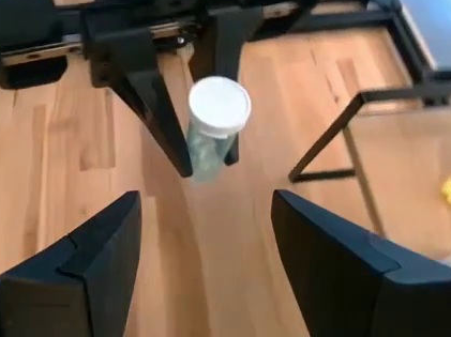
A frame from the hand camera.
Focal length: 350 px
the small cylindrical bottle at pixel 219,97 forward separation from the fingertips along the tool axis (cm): 5
